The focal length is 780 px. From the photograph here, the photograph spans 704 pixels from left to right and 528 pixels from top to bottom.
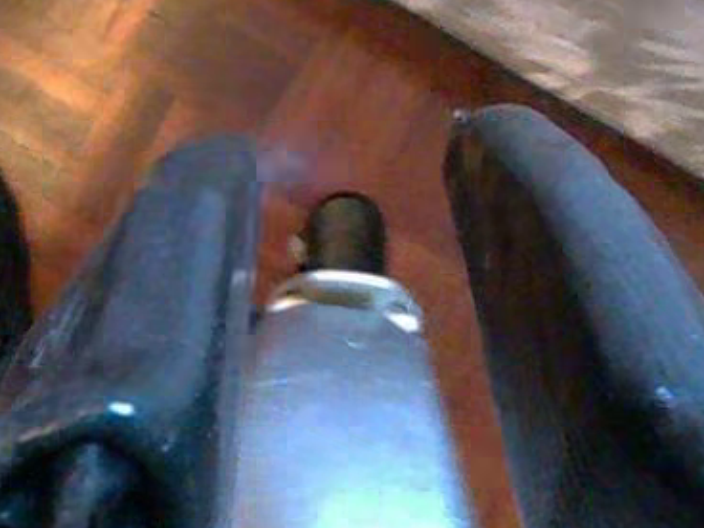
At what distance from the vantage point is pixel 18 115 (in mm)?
643

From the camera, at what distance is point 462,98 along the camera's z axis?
0.64 meters

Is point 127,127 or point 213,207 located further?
point 127,127

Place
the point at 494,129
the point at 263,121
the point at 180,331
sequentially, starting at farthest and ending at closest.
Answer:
1. the point at 263,121
2. the point at 494,129
3. the point at 180,331

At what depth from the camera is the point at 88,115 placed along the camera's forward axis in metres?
0.64

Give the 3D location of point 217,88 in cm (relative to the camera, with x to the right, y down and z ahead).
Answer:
(-11.4, -14.7, 63.8)

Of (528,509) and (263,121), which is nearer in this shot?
(528,509)

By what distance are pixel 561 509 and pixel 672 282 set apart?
22 mm

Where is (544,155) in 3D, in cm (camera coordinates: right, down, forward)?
(2.0, -1.1, 7.8)

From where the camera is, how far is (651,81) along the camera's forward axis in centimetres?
39.1

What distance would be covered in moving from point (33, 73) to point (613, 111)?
46.8 centimetres

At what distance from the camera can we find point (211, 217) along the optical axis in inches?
2.81

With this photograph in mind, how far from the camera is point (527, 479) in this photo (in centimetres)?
7.5

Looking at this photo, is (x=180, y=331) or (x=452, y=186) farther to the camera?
(x=452, y=186)

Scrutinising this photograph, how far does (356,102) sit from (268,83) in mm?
76

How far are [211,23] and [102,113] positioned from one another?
120 millimetres

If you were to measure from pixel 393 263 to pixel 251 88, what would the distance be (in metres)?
0.19

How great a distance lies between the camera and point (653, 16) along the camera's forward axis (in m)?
0.33

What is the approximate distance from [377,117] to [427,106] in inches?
1.68

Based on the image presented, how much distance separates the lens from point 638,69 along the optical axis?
1.268 ft

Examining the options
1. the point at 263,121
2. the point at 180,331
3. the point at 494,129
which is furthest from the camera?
the point at 263,121

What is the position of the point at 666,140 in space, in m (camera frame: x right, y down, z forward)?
(0.187, -0.074, 0.455)

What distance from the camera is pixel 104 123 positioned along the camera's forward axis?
0.64 meters
